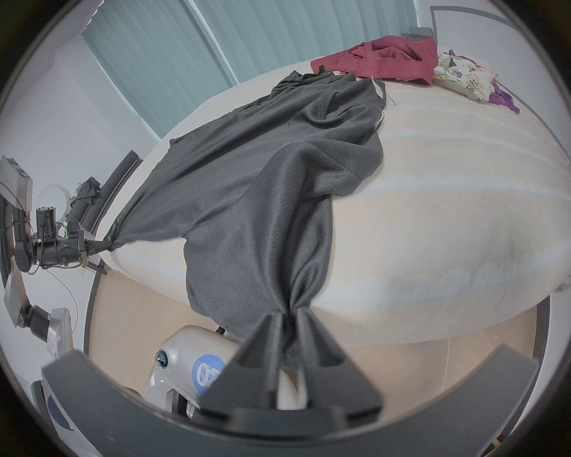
Input: Is pixel 224,257 set back farther from the camera than pixel 267,131? Write 1 for yes and 0 for no.
Output: 0
Input: How much farther from the camera is pixel 243,96 than pixel 281,258?
Output: 36.7 centimeters.
Input: Please tell me the depth of pixel 395,306 as seen from the camera.
Output: 7.2 centimeters.
Input: What's the camera depth reading for pixel 198,168?
Output: 21.2 centimeters.
Input: Using depth, how far is pixel 267,131 from pixel 354,235?
Output: 19.3 centimeters.
Input: distance from camera to pixel 354,235?
Output: 9.4 centimeters.
Input: How much is the distance from pixel 395,306 to pixel 224,257?
Output: 11.9 centimeters.
Input: Tell me how far it is between pixel 281,258 and pixel 243,96.
Output: 65.8 centimeters.
